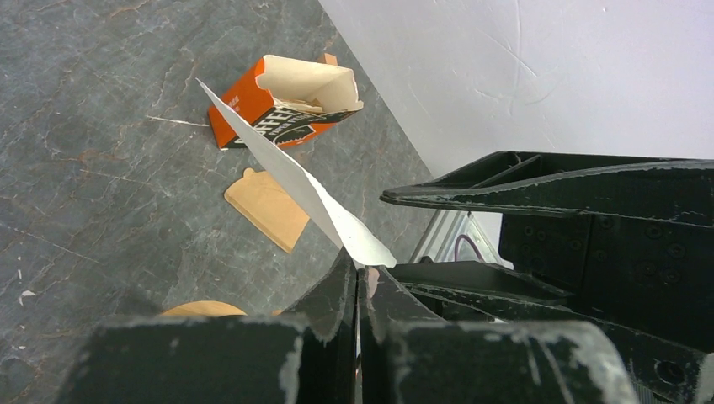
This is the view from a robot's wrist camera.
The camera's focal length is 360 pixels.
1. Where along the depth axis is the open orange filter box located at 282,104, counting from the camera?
380 millimetres
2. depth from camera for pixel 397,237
644 millimetres
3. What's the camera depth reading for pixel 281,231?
482 millimetres
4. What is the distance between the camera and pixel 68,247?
326 millimetres
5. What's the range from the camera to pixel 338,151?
594 millimetres
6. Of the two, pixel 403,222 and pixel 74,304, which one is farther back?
Pixel 403,222
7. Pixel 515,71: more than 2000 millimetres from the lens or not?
No
